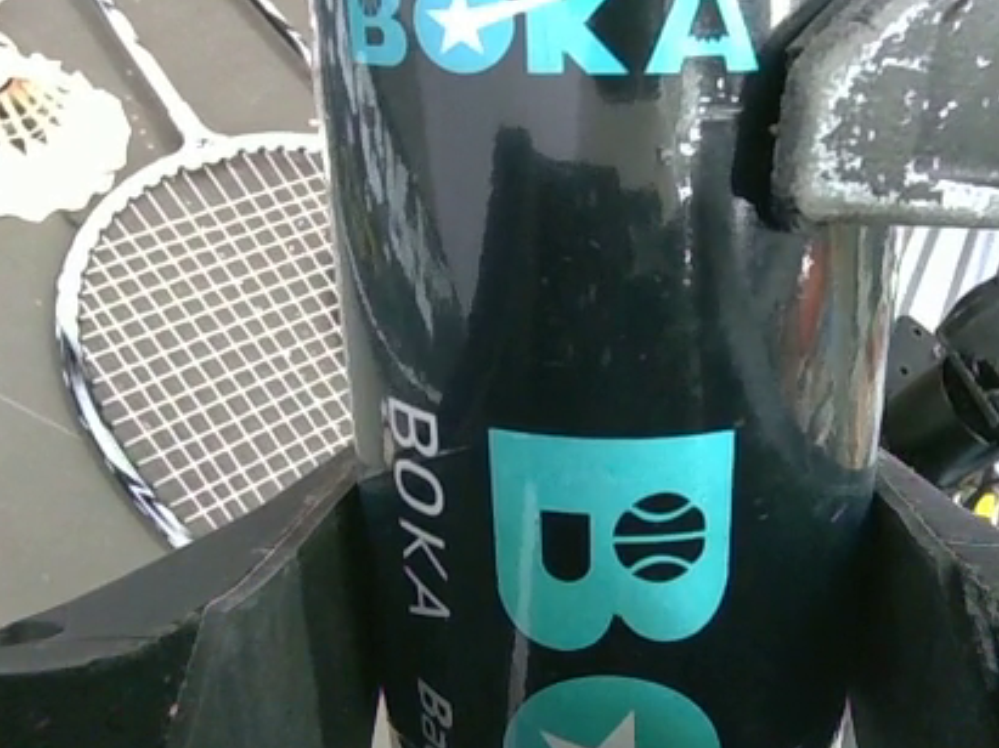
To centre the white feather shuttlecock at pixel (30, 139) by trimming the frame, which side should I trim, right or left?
right
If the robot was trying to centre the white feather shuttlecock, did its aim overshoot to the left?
no
